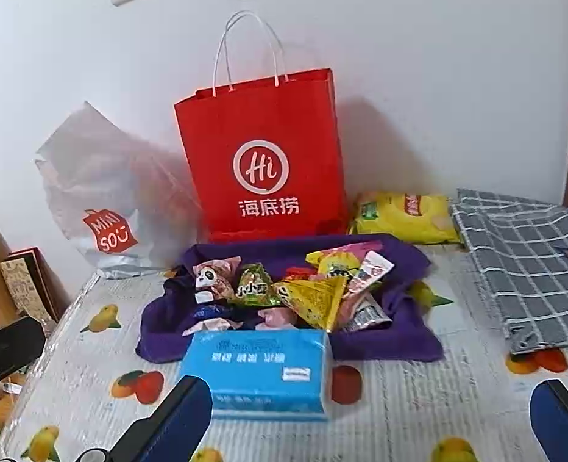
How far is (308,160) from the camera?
20.74 inches

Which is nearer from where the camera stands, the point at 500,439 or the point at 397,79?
the point at 500,439

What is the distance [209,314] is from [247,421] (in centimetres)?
15.2

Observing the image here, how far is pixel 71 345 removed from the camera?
0.53 meters

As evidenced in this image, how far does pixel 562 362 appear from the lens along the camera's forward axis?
318mm

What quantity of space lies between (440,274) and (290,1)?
49.5 centimetres

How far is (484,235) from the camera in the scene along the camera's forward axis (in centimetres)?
48.4

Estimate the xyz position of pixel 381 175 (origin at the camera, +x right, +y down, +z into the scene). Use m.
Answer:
(0.173, -0.102, 0.660)

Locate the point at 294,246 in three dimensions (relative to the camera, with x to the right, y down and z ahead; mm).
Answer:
(16, 24, 590)

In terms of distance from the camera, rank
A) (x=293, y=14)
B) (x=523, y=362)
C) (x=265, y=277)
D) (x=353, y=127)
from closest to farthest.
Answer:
(x=523, y=362) < (x=265, y=277) < (x=293, y=14) < (x=353, y=127)

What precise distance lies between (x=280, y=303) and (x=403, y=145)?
35.2 cm

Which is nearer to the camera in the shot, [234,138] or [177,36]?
[234,138]

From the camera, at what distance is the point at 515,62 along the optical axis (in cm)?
51.4

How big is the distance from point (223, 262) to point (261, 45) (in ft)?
1.17

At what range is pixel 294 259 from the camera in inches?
23.20

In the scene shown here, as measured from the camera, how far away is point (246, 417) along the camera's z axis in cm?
35.7

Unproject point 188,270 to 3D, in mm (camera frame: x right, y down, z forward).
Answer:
(-155, 58, 585)

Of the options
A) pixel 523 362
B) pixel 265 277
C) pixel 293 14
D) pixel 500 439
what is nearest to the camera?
pixel 500 439

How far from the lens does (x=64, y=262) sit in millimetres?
865

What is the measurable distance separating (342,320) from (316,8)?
1.575ft

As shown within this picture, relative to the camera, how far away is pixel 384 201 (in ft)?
2.00

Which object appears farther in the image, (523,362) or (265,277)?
(265,277)

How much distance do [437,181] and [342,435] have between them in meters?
0.49
